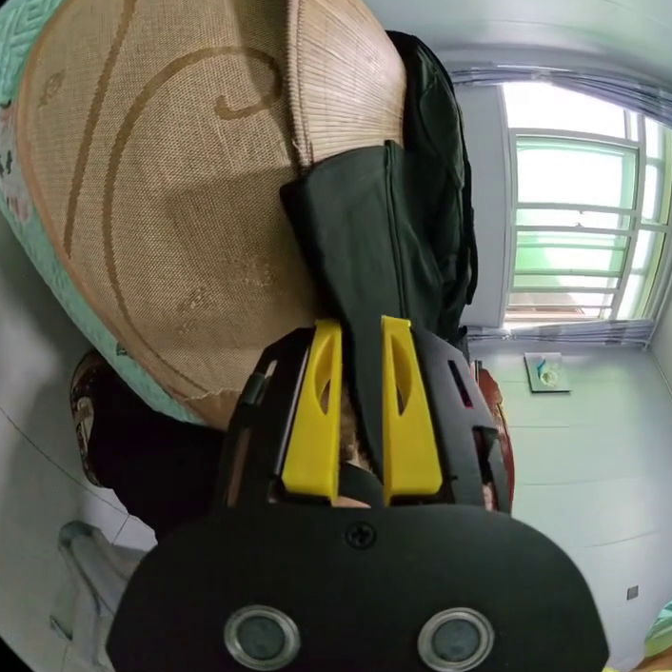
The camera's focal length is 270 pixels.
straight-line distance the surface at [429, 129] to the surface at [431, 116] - 3.4 centimetres
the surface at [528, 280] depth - 248.8 centimetres
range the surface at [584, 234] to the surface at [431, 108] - 276.3 centimetres
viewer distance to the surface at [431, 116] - 46.4 centimetres
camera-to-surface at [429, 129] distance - 48.1 centimetres
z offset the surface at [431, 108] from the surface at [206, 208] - 30.3 centimetres
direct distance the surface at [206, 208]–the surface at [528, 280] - 327.6 centimetres
